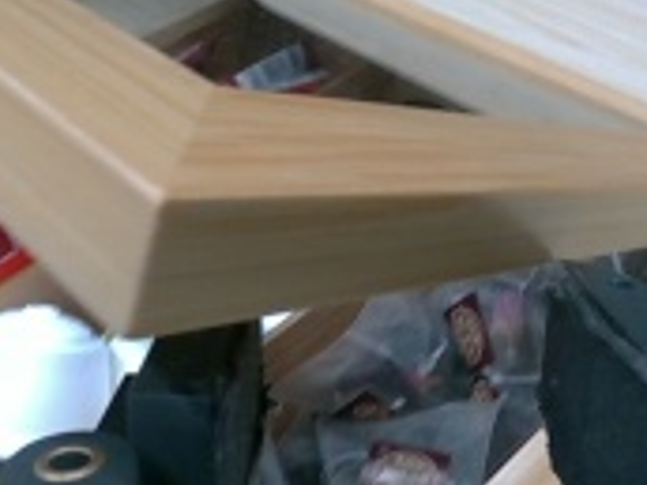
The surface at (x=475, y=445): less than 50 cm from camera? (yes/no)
Yes.
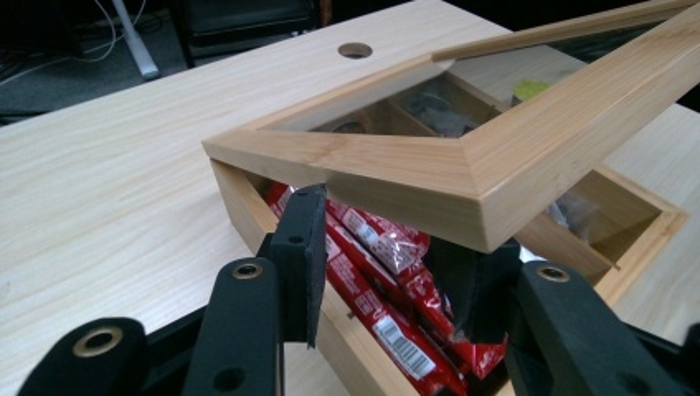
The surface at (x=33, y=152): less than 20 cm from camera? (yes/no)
No.
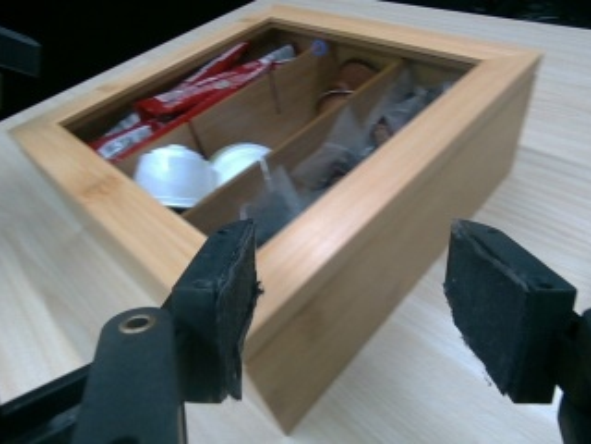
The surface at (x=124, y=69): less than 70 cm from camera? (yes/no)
Yes.
